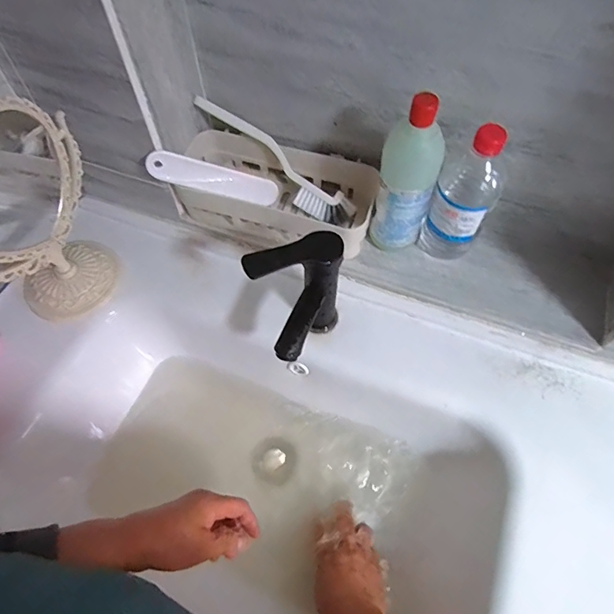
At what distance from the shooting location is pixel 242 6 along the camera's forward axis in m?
0.461

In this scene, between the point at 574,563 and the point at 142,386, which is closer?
the point at 574,563

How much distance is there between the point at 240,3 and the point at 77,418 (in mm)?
532

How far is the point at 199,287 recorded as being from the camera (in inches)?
24.03

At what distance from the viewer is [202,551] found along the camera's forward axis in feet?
1.286

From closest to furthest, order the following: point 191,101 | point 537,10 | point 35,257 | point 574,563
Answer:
point 537,10 < point 574,563 < point 35,257 < point 191,101

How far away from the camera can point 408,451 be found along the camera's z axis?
0.561 meters

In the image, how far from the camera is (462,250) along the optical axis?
56.2 cm

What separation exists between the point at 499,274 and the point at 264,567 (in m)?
0.451

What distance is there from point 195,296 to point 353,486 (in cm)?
33.6

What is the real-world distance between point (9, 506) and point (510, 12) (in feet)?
2.373

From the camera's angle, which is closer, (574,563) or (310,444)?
(574,563)

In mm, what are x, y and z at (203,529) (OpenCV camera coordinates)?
(-96, 207, 399)

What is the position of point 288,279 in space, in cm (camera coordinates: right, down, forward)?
(-2.6, -3.8, 59.8)

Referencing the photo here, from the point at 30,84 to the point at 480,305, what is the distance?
0.635 meters

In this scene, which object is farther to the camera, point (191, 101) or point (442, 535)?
point (191, 101)

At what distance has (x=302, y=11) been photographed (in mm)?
437

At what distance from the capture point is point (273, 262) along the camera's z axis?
0.409 meters

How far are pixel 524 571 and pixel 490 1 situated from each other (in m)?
0.584

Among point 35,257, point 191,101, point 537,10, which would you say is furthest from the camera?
point 191,101

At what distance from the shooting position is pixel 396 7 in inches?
15.86

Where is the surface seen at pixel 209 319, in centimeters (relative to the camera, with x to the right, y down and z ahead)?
(-14.1, 1.9, 61.9)

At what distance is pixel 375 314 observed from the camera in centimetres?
55.2
